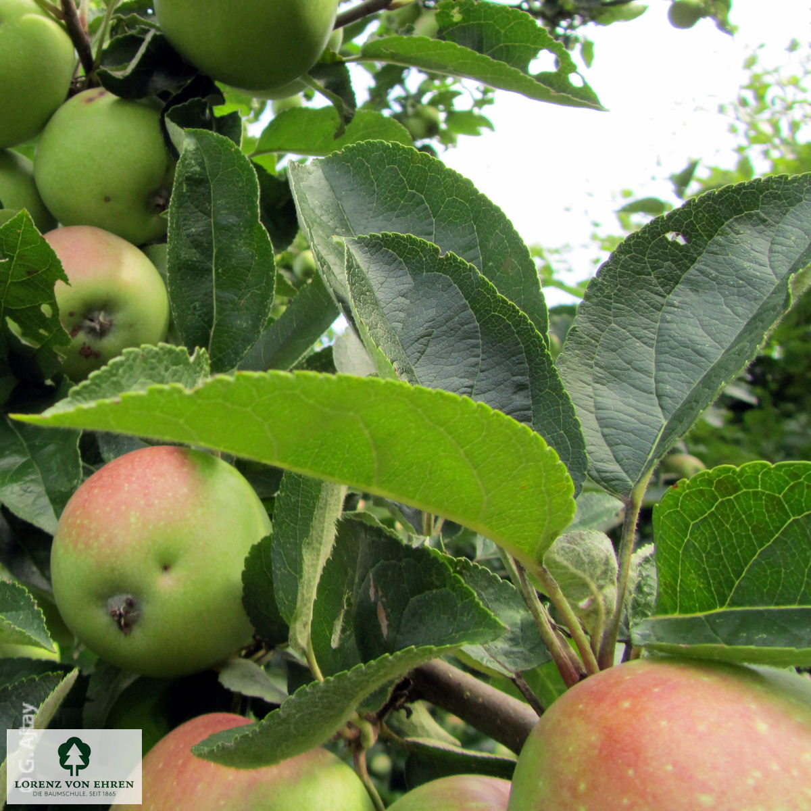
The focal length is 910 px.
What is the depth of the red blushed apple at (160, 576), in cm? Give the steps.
Opposite edges: (160, 446), (160, 676)
Actual size: about 6.4 cm
Size in the image = 676 - 446 = 230 px
Distance from the camera = focal length * actual size / size in the image = 910 * 6.4 / 230 = 25.3 cm
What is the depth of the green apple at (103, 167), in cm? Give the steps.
Opposite edges: (103, 88), (103, 229)
Actual size: about 5.2 cm
Size in the image = 229 - 88 = 141 px
Distance from the camera = focal length * actual size / size in the image = 910 * 5.2 / 141 = 33.6 cm
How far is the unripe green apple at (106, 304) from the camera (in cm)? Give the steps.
Opposite edges: (78, 225), (78, 382)
Actual size: about 5.6 cm
Size in the image = 382 - 225 = 157 px
Distance from the camera = focal length * actual size / size in the image = 910 * 5.6 / 157 = 32.5 cm
